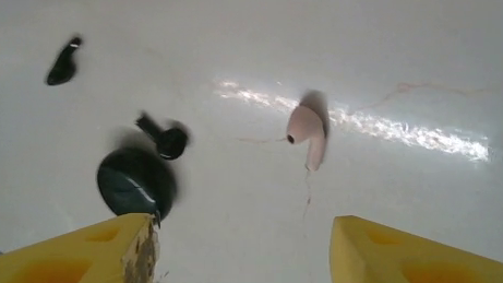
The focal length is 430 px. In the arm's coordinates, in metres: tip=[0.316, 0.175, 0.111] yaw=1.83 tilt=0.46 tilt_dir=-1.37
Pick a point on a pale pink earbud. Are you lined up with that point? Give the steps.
Pale pink earbud: pixel (306, 125)
Spot straight below the gripper: (348, 76)
Gap right in the picture ≈ -0.013 m
Gap up in the picture ≈ -0.021 m
Picture right, in the arm's axes = (cos(yaw), sin(yaw)) = (cos(1.83), sin(1.83)) = (-0.256, 0.967)
Picture up, in the arm's axes = (-sin(yaw), cos(yaw)) = (-0.967, -0.256)
Move = gap right × picture right + gap up × picture up = -0.013 × (-0.256, 0.967) + (-0.021) × (-0.967, -0.256) = (0.024, -0.007) m
Goal = tip + move = (0.316, 0.175) + (0.024, -0.007) = (0.340, 0.168) m
Distance to move = √(0.024² + (-0.007)²) = 0.025 m
Lined up (within 0.02 m)? 0.025 ≥ 0.02, so no
